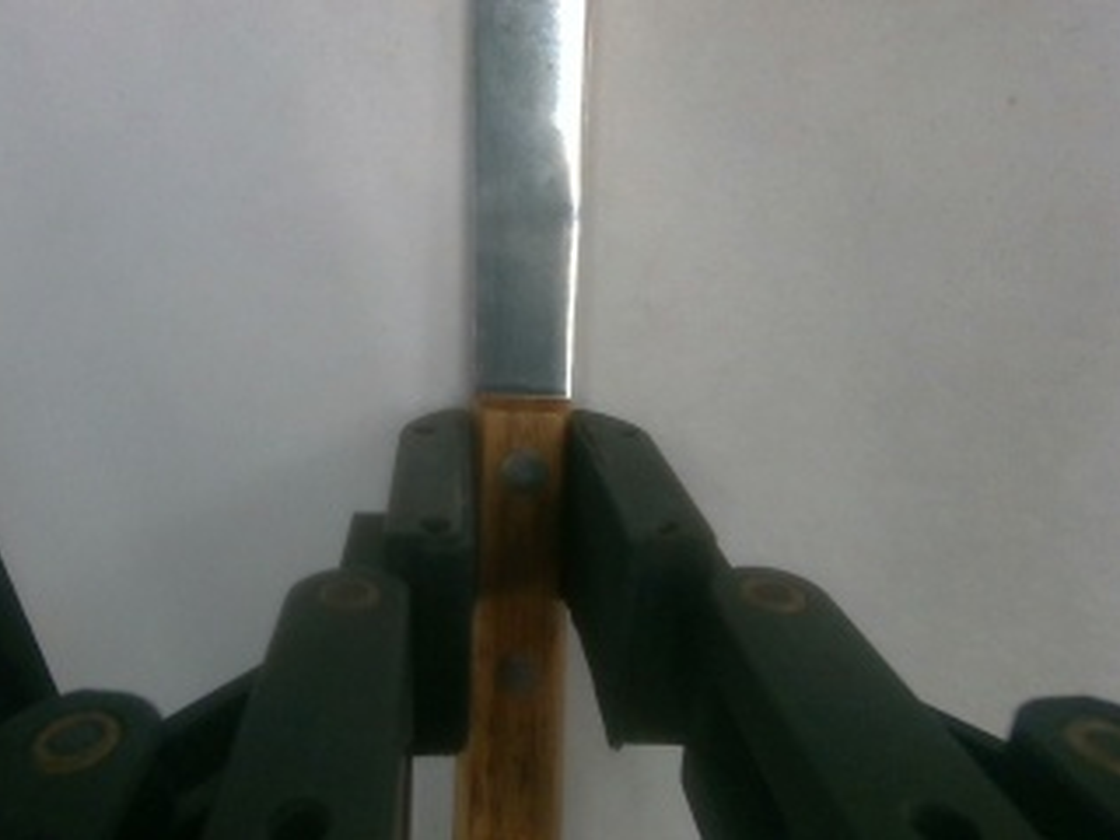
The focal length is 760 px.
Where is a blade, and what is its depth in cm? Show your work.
Pixel: (547, 166)
Opposite edges: (477, 197), (579, 197)
Span in pixels = 579 - 477 = 102 px
True span: about 1.2 cm
Distance = focal length * true span / span in pixels = 760 * 1.2 / 102 = 8.9 cm
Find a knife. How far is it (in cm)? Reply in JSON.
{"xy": [509, 348], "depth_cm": 9.0}
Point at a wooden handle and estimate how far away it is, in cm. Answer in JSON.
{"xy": [509, 761], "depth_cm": 8.7}
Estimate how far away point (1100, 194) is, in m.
0.105
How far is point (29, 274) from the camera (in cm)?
10.5
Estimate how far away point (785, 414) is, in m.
0.109
